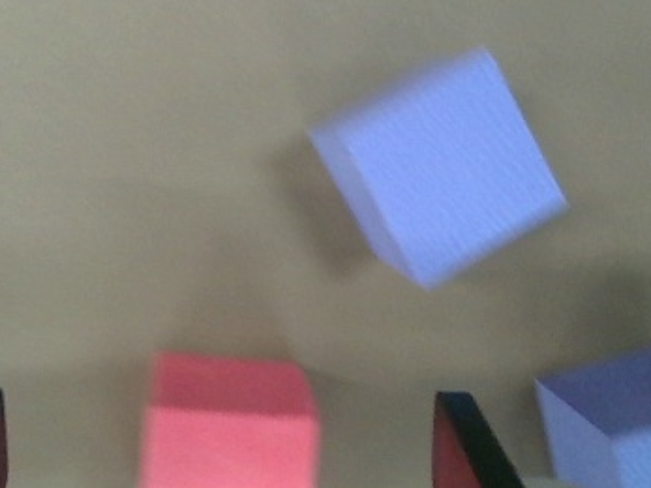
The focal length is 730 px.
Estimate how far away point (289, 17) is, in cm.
29.4
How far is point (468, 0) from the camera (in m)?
0.301
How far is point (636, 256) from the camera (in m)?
0.317
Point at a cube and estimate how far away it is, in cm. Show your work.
Location: (224, 468)
Opposite edges: (140, 465), (316, 481)
Size in the image = sqrt((316 - 140)**2 + (481 - 465)**2) = 177 px
Real size ~ 5.9 cm
Distance = focal length * real size / size in the image = 730 * 5.9 / 177 = 24.3 cm
